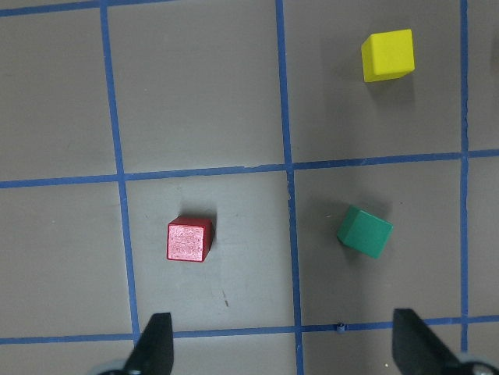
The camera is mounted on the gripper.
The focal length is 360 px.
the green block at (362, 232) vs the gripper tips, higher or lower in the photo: Higher.
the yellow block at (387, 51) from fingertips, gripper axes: 152 millimetres right, then 193 millimetres up, then 310 millimetres forward.
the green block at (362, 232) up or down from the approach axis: Down.
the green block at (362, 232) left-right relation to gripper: Right.
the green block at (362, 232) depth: 469 millimetres.
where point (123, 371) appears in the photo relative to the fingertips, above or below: Below.
